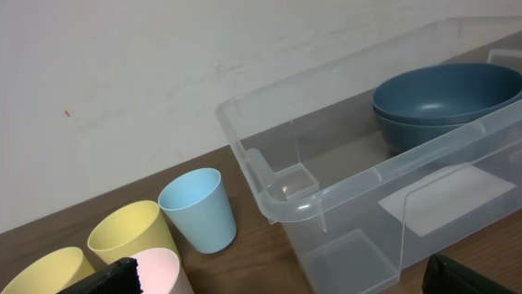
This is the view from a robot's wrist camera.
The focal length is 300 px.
Input: To tow the yellow cup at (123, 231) toward the nearer side edge of the picture, do you pull it right?
Output: no
Input: Quick one, camera's view: which side of the yellow cup is farther from the gripper, right or left?
Output: left
